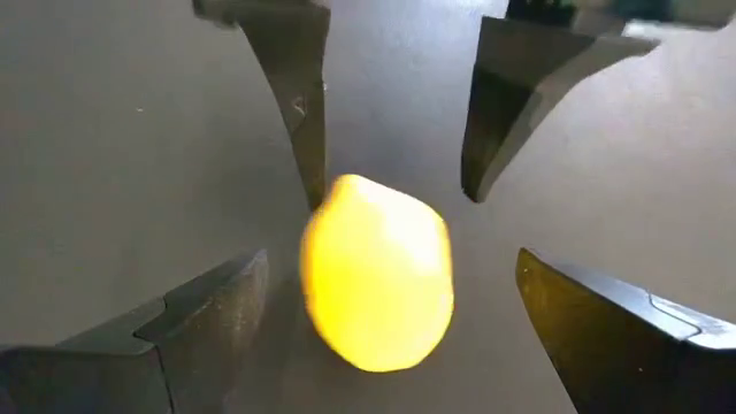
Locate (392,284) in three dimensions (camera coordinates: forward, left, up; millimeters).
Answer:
(110, -7, -22)

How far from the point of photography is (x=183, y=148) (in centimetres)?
16.1

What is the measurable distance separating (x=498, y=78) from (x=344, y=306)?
9.6 cm

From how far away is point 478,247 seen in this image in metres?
0.174

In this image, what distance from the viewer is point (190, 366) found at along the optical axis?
0.068 m

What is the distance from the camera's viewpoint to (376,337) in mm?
112

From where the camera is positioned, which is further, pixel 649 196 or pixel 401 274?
pixel 649 196

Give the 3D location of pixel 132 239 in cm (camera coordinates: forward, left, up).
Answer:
(14.6, 9.3, -1.2)

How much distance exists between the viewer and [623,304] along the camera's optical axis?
70 millimetres

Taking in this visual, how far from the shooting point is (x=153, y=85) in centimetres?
16.7

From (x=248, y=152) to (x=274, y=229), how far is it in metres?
0.037

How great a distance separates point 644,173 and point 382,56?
159 millimetres

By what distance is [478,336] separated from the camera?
161 mm

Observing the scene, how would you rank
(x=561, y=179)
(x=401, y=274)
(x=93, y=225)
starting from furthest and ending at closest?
(x=561, y=179) > (x=93, y=225) > (x=401, y=274)

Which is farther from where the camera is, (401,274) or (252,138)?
(252,138)

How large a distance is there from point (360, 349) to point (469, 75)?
0.519 feet

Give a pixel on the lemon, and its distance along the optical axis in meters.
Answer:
[377,276], 0.109 meters

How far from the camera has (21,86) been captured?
156 millimetres
